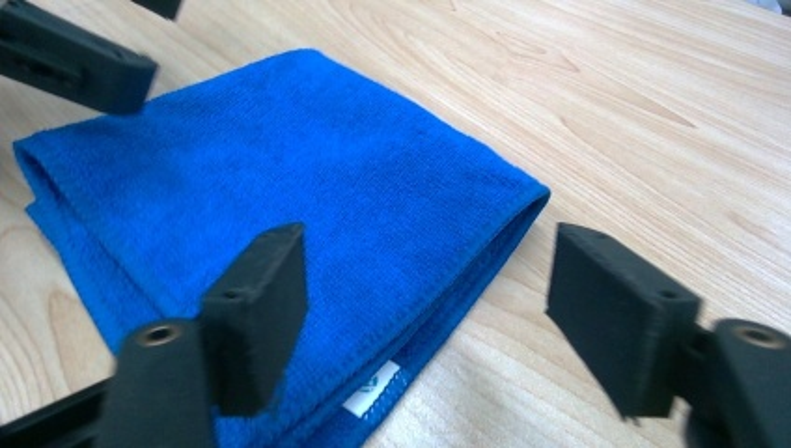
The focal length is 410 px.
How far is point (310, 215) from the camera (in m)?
0.160
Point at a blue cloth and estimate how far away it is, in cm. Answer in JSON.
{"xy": [284, 144], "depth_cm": 17.8}
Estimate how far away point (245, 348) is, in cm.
6.6
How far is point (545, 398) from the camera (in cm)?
13.6
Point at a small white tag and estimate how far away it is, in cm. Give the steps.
Position in the image: (360, 400)
Edge pixels: (352, 411), (396, 366)
Size in the image = sqrt((396 - 352)**2 + (411 - 366)**2) = 63 px
Physical size ~ 2.0 cm
Depth = focal length * physical size / size in the image = 410 * 2.0 / 63 = 13.0 cm
